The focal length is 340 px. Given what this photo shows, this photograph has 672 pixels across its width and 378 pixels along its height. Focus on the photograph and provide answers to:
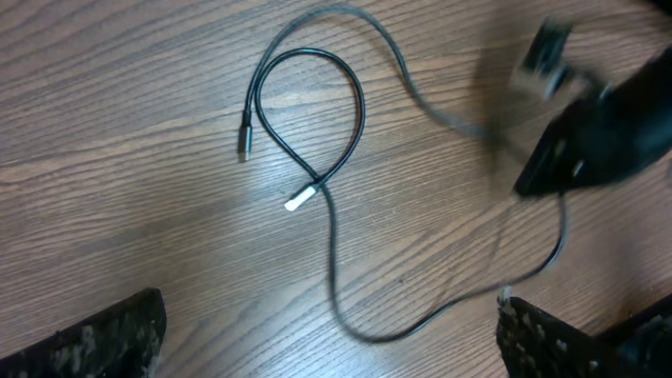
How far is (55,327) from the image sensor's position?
25.8 cm

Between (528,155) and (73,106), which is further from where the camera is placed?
(528,155)

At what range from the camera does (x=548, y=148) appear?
0.942ft

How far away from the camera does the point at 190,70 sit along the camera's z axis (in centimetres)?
27.6

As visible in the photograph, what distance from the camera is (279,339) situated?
1.001 feet

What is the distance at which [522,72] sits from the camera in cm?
29.7

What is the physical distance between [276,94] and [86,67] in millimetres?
143

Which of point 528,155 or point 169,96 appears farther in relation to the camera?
point 528,155

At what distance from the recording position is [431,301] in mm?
347

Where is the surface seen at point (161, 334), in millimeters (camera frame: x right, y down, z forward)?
(-49, 41, 95)

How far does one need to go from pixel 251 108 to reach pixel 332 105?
72 millimetres

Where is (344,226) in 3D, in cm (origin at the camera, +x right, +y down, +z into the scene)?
(0.8, 3.5, 31.8)

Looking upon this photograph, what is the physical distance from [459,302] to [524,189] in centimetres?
13.3

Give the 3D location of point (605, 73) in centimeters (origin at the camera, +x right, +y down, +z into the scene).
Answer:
(31.7, -13.6, 39.8)

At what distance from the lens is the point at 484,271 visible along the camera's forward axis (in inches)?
14.28

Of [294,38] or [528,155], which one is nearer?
[294,38]

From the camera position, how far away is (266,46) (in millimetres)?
292

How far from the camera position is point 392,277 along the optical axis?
333 millimetres

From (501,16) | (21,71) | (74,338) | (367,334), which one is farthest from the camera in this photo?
(501,16)

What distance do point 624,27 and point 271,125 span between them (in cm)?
43.5

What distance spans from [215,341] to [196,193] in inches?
5.02

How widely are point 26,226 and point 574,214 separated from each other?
526 millimetres

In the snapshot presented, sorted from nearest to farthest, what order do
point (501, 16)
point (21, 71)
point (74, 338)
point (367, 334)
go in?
point (74, 338), point (21, 71), point (367, 334), point (501, 16)
